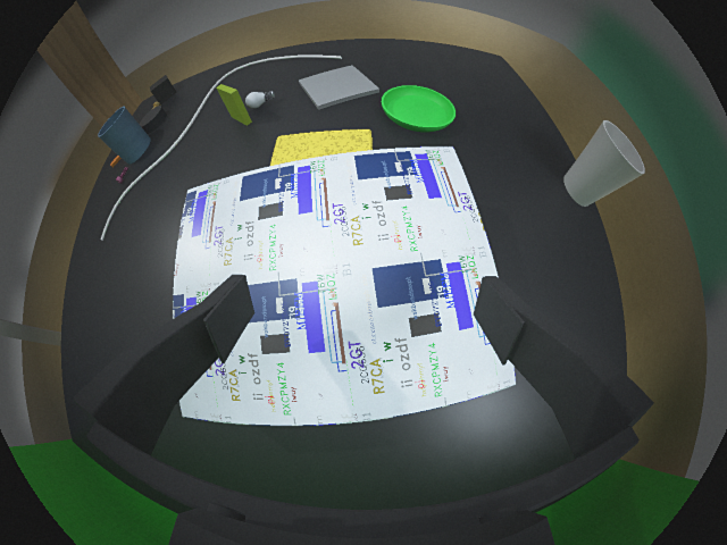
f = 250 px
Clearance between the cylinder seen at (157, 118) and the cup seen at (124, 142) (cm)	1.0
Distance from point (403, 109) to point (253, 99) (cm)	20.9
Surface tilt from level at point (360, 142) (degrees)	0
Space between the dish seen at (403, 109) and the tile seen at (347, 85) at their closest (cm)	2.2
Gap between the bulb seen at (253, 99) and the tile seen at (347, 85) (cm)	4.4
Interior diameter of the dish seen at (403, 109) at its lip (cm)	9.1
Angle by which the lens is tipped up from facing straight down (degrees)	15
